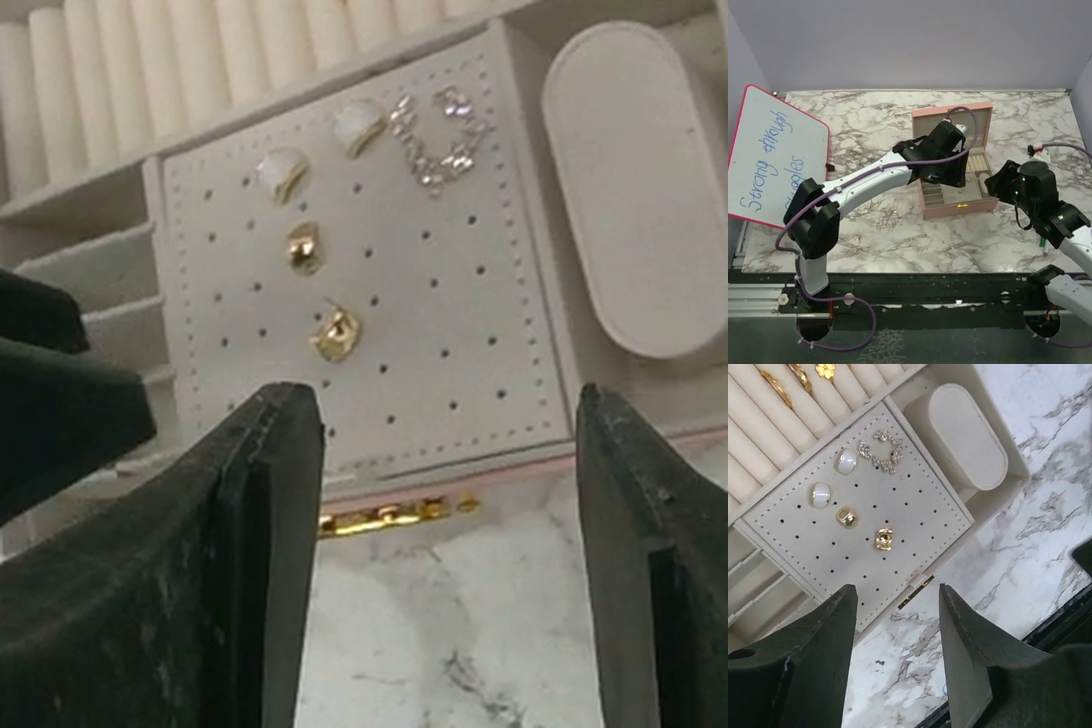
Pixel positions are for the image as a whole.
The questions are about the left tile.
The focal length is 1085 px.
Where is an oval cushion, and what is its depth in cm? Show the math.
Position in the image: (654, 190)
Edges: (606, 24), (706, 364)
Apparent size = sqrt((706 - 606)**2 + (364 - 24)**2) = 354 px
Real size ~ 7.4 cm
Depth = focal length * real size / apparent size = 1085 * 7.4 / 354 = 22.7 cm
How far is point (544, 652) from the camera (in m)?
0.312
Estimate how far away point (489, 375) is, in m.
0.241
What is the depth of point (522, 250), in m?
0.241
